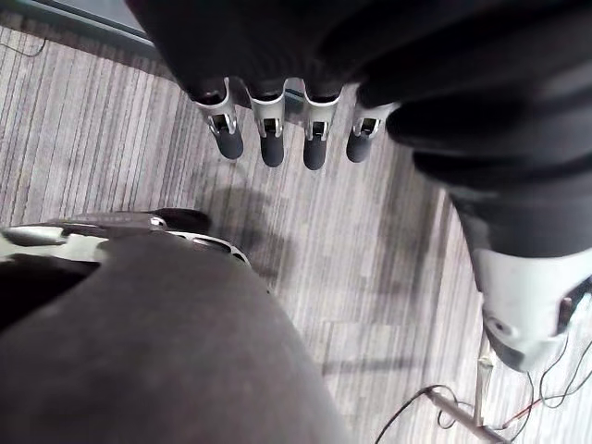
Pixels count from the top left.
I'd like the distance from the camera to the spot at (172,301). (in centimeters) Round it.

10 cm.

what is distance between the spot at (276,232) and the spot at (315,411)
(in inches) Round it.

22 in.

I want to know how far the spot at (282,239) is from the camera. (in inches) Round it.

25 in.

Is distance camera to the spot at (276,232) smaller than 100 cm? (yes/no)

Yes.

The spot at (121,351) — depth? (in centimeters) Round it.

8 cm.

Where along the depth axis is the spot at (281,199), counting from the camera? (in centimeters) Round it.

63 cm.

